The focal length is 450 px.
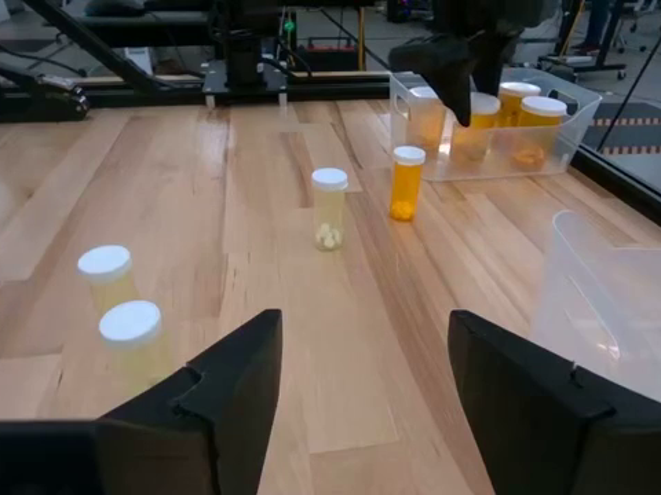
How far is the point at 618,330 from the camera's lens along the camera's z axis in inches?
11.02

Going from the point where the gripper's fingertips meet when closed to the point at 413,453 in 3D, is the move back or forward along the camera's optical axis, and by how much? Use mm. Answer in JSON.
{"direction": "forward", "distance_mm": 114}

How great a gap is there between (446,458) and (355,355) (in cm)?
7.9

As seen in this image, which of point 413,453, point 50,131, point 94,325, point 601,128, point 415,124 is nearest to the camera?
point 413,453

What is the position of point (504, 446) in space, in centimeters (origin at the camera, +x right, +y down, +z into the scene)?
(3.2, 3.6, 8.0)

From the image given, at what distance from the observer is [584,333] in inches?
11.54

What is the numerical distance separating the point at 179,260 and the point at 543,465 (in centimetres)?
32.4

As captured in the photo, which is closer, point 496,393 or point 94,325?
point 496,393

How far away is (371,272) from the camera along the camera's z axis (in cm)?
34.4

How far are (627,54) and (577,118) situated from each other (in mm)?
5136

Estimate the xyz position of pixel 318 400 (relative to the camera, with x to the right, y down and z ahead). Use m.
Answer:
(-0.006, 0.085, 0.247)

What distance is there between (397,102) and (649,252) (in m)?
0.310

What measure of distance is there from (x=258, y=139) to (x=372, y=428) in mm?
423

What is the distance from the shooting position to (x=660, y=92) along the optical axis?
3950mm

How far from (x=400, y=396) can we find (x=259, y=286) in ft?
0.431

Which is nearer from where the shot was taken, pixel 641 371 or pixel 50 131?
pixel 641 371

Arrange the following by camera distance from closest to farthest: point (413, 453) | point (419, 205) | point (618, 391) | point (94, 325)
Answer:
point (618, 391)
point (413, 453)
point (94, 325)
point (419, 205)

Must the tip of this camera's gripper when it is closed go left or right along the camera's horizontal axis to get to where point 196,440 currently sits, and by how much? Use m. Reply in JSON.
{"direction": "left", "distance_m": 0.027}

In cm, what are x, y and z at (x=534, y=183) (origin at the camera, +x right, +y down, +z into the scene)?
(21.9, -6.9, 47.7)

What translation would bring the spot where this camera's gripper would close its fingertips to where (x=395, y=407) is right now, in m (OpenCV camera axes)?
(0.026, 0.069, 0.136)

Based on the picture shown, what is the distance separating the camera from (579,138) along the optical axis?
0.475m

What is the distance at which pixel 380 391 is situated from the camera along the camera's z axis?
0.253 m

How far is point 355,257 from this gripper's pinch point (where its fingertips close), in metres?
0.250

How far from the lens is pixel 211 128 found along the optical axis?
598mm

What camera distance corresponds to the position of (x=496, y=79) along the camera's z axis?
46.6 centimetres

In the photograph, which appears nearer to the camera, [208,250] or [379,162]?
[208,250]

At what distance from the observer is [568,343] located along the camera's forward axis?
0.936 feet
